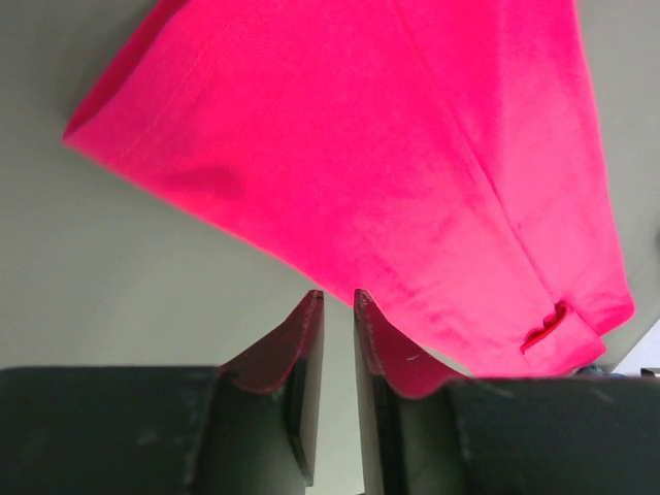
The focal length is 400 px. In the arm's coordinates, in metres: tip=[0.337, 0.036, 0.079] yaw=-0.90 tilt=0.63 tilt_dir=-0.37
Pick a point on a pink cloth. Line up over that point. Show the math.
Pink cloth: at (399, 146)
Spot straight below the gripper: (269, 229)
Error right in the picture ~ 0.074 m
Error up in the picture ~ 0.028 m
Picture right, in the arm's axes = (cos(yaw), sin(yaw)) = (cos(-0.90), sin(-0.90)) = (0.622, -0.783)
Picture up, in the arm's axes = (-sin(yaw), cos(yaw)) = (0.783, 0.622)
Move = error right * picture right + error up * picture up = 0.074 * (0.622, -0.783) + 0.028 * (0.783, 0.622) = (0.068, -0.041) m
Goal = tip + move = (0.337, 0.036) + (0.068, -0.041) = (0.405, -0.005) m
Distance to move = sqrt(0.068**2 + (-0.041)**2) = 0.079 m
Already lined up (within 0.02 m)? 0.079 >= 0.02, so no
